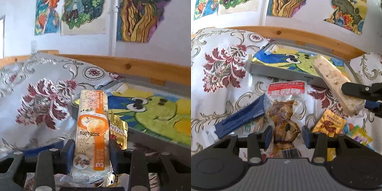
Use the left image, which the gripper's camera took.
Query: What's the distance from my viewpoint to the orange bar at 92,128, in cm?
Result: About 13.8 centimeters.
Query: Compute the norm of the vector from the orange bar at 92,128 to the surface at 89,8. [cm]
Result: roughly 66.6 centimeters
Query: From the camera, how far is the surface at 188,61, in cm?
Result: Its depth is about 48.6 centimeters.
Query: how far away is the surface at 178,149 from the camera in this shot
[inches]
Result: That's 9.4 inches.
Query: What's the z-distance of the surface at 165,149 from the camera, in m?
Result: Maybe 0.257 meters.
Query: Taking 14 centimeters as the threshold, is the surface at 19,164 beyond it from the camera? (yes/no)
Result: No
